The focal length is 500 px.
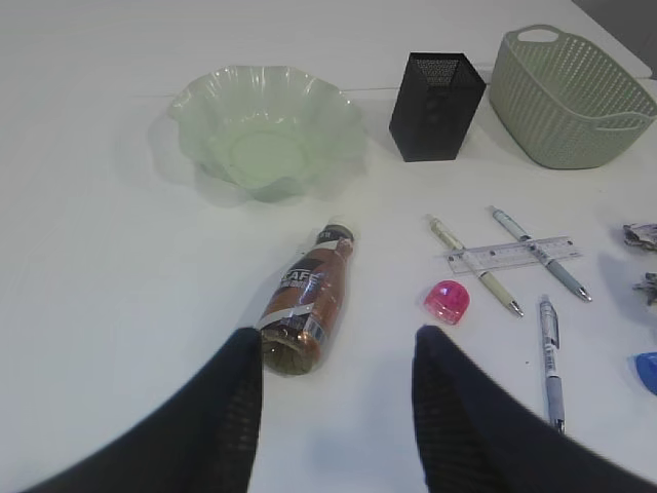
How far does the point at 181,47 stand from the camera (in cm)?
72.8

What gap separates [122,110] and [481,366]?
499mm

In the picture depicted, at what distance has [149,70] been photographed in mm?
681

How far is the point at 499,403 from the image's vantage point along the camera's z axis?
8.5 cm

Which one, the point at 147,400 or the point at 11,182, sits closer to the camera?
the point at 147,400

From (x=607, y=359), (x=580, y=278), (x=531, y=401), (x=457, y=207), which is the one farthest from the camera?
(x=457, y=207)

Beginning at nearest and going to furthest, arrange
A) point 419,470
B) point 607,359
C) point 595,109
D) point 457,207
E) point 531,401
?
point 419,470, point 531,401, point 607,359, point 457,207, point 595,109

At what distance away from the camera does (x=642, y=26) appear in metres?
1.49

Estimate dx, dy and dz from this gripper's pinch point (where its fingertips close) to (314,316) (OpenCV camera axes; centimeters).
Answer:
(-1.4, 3.7, 28.0)

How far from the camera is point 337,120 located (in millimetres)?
610

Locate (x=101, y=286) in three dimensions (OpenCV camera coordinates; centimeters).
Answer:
(-20.4, 5.0, 45.4)

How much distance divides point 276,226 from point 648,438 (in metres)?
0.39

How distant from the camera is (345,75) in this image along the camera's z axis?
0.75 metres

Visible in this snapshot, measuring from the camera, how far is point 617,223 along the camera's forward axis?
616mm

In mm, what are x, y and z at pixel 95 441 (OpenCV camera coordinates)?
(-169, 153, 369)

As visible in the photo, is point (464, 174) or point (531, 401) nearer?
point (531, 401)

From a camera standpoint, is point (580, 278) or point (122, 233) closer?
point (122, 233)

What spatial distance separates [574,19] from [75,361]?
1.05 metres

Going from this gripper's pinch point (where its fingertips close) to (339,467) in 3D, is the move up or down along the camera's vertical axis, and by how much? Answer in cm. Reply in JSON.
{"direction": "down", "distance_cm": 14.7}

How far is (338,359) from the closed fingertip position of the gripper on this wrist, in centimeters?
33.0

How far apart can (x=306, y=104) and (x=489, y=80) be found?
336mm

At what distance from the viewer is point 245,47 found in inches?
29.82

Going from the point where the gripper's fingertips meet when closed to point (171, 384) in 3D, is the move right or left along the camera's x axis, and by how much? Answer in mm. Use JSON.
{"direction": "left", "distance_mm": 128}

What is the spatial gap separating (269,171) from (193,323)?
0.21 meters

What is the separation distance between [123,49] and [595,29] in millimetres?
865

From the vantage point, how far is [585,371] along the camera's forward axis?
0.47 metres

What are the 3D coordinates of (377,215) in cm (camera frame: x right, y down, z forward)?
(5.4, -1.6, 56.6)
